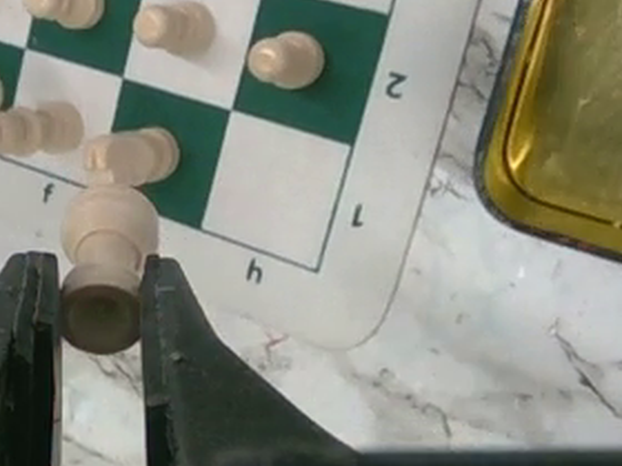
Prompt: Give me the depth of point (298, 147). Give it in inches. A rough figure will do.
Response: Approximately 11 in.

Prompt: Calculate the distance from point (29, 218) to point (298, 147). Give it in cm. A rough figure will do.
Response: Roughly 10 cm.

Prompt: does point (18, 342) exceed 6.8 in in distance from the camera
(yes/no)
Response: no

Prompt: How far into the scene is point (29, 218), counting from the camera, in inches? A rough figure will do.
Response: Roughly 12 in.

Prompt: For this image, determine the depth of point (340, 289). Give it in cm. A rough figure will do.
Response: Maybe 28 cm.

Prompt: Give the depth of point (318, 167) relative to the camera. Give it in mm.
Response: Approximately 274 mm.

